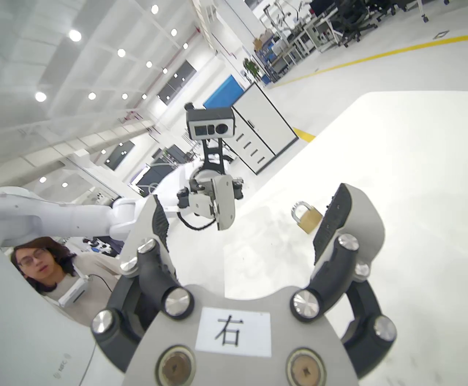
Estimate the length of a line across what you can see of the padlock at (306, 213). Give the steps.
Actual size: about 4.2 cm
Edge pixels: (297, 224), (313, 206)
Size in the image = sqrt((313 - 297)^2 + (224 - 206)^2) = 24 px
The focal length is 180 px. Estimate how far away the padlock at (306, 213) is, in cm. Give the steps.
Distance from the camera = focal length * actual size / size in the image = 180 * 4.2 / 24 = 31.5 cm
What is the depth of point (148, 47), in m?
4.116
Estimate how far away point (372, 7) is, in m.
2.963
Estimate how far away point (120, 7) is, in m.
2.751
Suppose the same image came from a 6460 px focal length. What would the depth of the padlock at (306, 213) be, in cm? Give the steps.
Distance from the camera = focal length * actual size / size in the image = 6460 * 4.2 / 24 = 1130.5 cm
